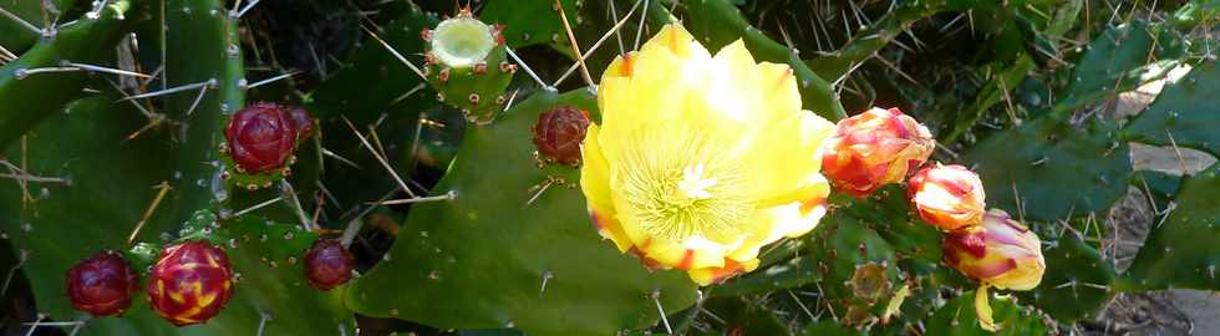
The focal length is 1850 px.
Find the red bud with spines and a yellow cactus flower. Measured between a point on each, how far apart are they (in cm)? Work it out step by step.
Red bud with spines: at (265, 136), depth: about 59.4 cm
Yellow cactus flower: at (702, 157), depth: about 57.9 cm
Difference in the image plane: about 14.0 cm
Depth difference = 59.4 - 57.9 = 1.5 cm
Straight-line distance = sqrt(difference in the image plane^2 + depth difference^2) = sqrt(14.0^2 + 1.5^2) = 14.1 cm
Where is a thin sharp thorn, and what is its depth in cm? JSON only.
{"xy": [172, 90], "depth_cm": 66.8}
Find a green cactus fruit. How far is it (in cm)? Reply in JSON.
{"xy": [468, 66], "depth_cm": 58.6}
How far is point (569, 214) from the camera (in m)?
0.63
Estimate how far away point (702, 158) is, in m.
0.58
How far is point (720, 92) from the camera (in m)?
0.57
